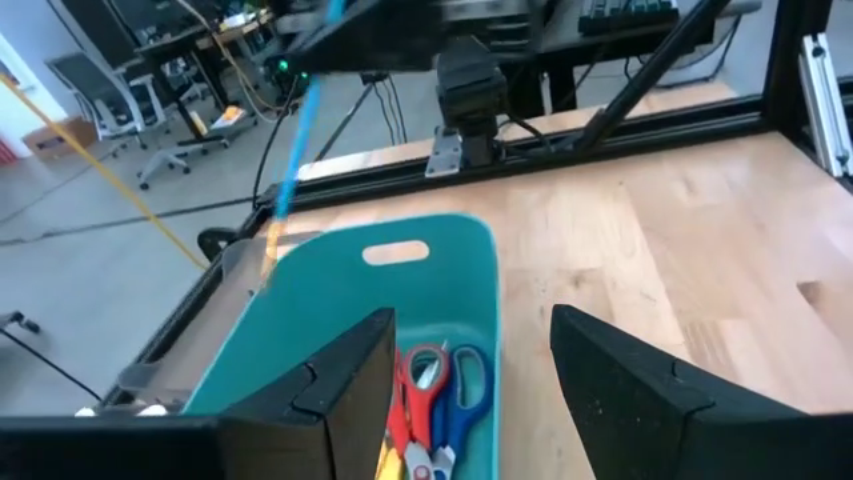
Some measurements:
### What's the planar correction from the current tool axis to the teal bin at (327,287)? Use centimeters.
In the gripper's own frame, pointing the fingers straight at the teal bin at (327,287) calls for a shift of 10.4 cm to the left and 11.4 cm down.

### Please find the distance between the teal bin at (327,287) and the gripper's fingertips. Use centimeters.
The teal bin at (327,287) is 30.0 cm away.

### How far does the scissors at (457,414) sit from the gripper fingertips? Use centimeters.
The fingertips are 24.1 cm from the scissors at (457,414).

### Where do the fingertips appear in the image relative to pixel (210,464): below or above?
In the image, the fingertips are above pixel (210,464).

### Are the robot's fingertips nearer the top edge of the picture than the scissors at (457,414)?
Yes.

